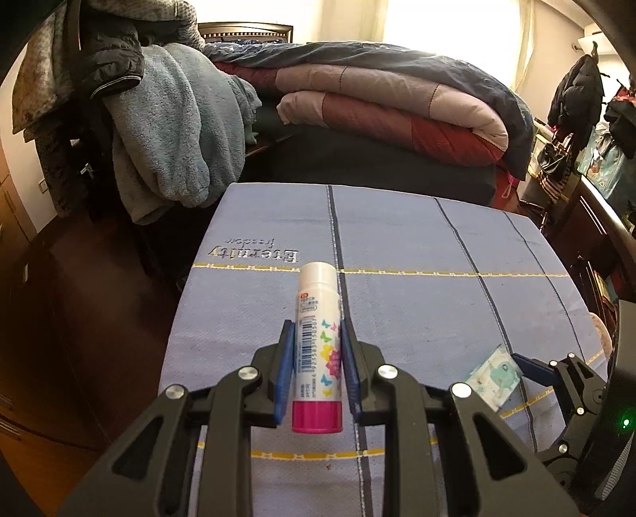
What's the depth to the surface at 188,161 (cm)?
Its depth is about 33 cm.
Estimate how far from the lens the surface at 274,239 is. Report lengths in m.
About 0.25 m from the camera.
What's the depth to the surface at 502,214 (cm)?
Looks like 35 cm.
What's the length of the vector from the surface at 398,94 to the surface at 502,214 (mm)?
I get 315 mm.
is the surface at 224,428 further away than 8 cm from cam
No.
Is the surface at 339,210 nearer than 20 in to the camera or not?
Yes.
